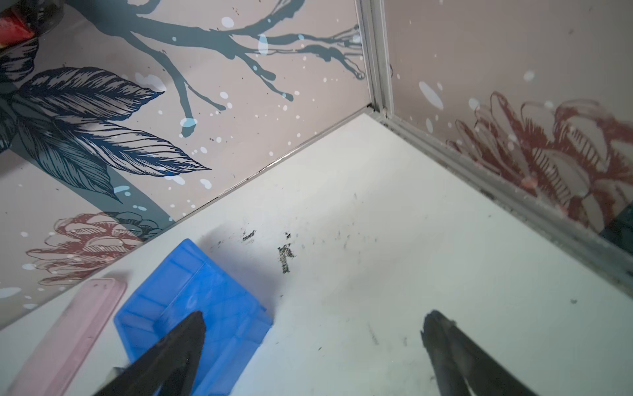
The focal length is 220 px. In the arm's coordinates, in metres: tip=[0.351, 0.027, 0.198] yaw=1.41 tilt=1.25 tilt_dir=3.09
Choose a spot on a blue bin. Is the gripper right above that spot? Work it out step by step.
Blue bin: at (188, 285)
Spot straight below the gripper: (374, 378)
Gap right in the picture ≈ -0.283 m
Gap up in the picture ≈ 0.129 m
Picture right, in the arm's axes = (cos(yaw), sin(yaw)) = (cos(1.41), sin(1.41)) = (0.160, 0.987)
Picture up, in the arm's axes = (-sin(yaw), cos(yaw)) = (-0.987, 0.160)
Move = gap right * picture right + gap up * picture up = -0.283 * (0.160, 0.987) + 0.129 * (-0.987, 0.160) = (-0.173, -0.259) m
Target = tip + move = (0.351, 0.027) + (-0.173, -0.259) = (0.178, -0.232) m
Distance to move = sqrt((-0.173)^2 + (-0.259)^2) = 0.311 m
Lined up (within 0.02 m)? 0.311 >= 0.02, so no
